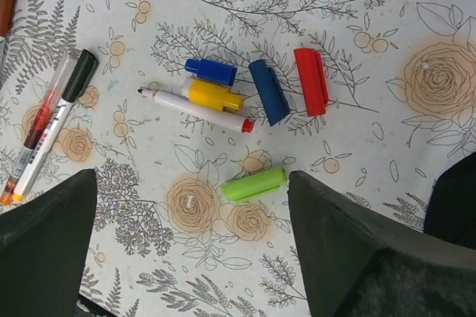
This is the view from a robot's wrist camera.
Toward the green cap located at column 263, row 182, the blue pen cap located at column 263, row 77 must move in the image in this vertical direction: down.
The gripper backs away from the blue pen cap located at column 263, row 77 by moving to the left.
To line up with the gripper, the green cap located at column 263, row 182 should be shifted sideways, as seen in the image, to the left.
